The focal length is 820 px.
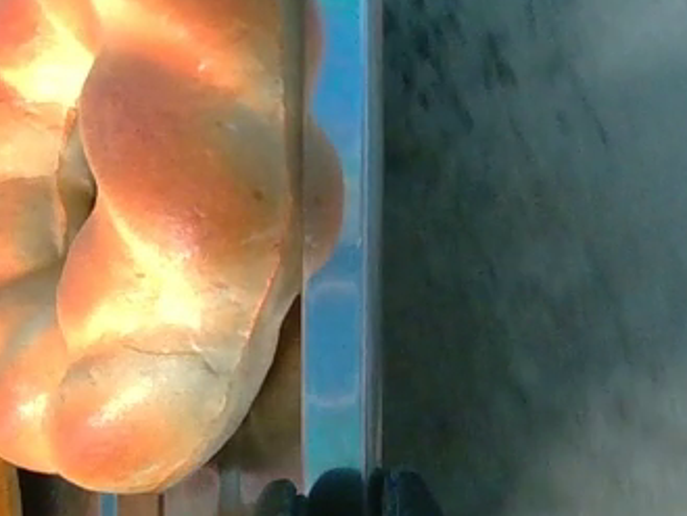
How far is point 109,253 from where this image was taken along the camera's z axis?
0.351ft

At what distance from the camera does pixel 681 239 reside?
0.112m

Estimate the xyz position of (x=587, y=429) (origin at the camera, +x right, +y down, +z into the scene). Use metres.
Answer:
(0.036, 0.025, 0.120)

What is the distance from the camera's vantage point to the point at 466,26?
136mm

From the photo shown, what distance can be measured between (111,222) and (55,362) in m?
0.031

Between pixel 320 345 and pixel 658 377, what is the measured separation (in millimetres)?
49

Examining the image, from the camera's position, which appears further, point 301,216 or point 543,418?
point 543,418

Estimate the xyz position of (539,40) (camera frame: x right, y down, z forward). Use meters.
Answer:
(0.031, -0.034, 0.127)

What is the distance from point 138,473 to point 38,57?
7.1 centimetres

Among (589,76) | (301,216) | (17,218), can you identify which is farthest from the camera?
(17,218)

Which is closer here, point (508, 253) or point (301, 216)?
point (301, 216)

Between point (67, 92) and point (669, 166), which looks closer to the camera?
point (669, 166)

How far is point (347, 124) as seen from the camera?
9.8 cm

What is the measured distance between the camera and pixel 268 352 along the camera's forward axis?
0.109 metres

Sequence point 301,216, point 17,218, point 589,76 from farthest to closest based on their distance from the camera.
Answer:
point 17,218, point 589,76, point 301,216

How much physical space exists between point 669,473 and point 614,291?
0.026m

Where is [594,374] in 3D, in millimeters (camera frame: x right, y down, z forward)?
(37, 17, 120)

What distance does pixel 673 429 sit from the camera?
0.369 feet

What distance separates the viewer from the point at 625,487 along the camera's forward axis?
117 millimetres

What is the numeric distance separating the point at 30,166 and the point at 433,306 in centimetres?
7.7

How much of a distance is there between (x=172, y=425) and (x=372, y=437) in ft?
0.093

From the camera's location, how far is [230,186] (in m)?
0.098

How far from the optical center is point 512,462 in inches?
5.06
